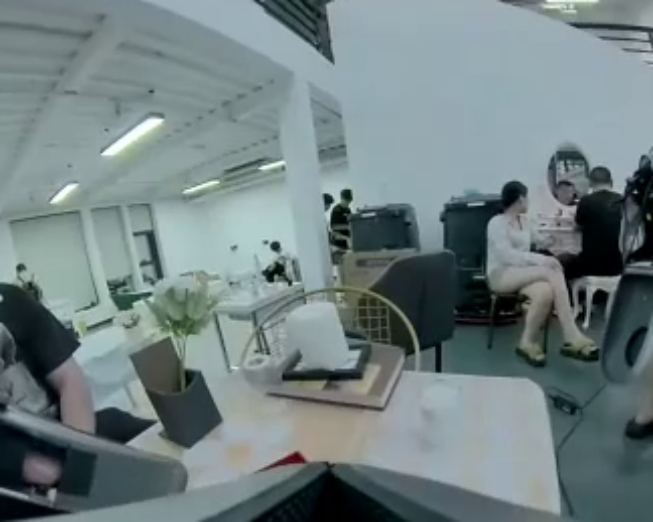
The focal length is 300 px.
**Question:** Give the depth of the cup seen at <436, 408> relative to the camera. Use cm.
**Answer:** around 31.8 cm

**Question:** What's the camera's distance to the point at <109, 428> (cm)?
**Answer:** around 57.1 cm

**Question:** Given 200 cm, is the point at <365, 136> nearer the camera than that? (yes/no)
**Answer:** no

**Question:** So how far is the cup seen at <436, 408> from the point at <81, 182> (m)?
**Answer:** around 5.402 m

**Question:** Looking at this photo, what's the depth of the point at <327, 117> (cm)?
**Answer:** around 402.8 cm

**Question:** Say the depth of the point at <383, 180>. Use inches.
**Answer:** around 122.1 in

